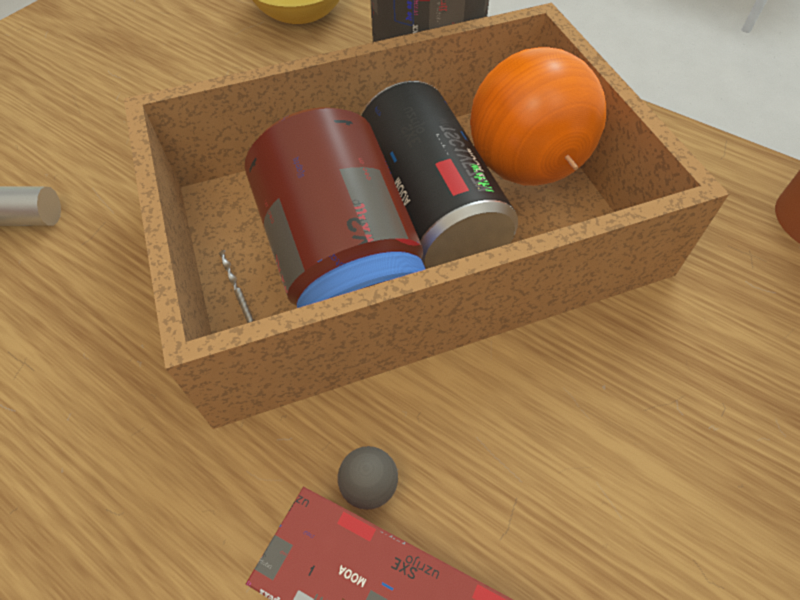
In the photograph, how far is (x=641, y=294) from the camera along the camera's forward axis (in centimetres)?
36.6

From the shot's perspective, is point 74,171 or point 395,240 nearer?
point 395,240

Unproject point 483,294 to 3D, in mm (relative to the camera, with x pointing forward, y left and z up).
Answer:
(305, -44, 3)

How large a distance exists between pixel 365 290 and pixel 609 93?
0.702 feet

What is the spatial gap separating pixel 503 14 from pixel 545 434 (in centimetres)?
29.0

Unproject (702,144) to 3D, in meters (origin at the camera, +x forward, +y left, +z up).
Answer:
(0.441, -0.230, 0.118)

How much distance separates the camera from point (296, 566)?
9.65 inches

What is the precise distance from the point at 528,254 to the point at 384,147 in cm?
12.6

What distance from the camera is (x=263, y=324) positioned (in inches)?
10.63

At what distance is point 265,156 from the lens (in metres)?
0.308

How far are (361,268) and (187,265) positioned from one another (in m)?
0.121

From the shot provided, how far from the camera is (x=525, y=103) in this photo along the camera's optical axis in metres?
0.319

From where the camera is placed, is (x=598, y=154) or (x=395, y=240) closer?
(x=395, y=240)

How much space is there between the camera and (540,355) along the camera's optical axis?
343 mm

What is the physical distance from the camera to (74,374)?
0.340 metres

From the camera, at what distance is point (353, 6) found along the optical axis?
55.0 cm

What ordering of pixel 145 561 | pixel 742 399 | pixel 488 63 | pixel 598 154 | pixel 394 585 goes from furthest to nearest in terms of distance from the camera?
pixel 488 63 > pixel 598 154 > pixel 742 399 > pixel 145 561 > pixel 394 585
